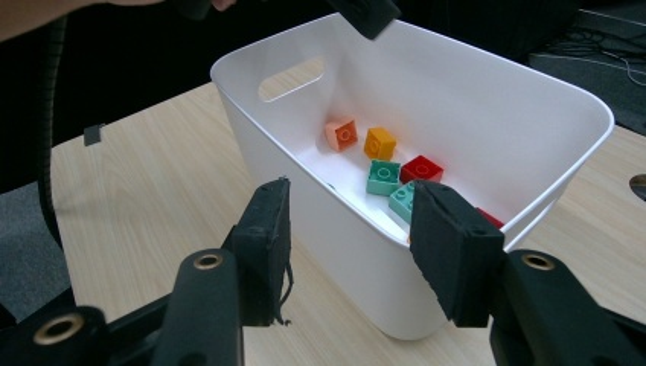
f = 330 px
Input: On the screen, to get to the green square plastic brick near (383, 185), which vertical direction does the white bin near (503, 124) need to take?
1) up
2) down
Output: 2)
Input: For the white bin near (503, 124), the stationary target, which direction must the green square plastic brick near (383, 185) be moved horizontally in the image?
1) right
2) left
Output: 1)
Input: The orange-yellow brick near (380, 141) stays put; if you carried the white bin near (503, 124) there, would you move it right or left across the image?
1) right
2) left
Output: 2)
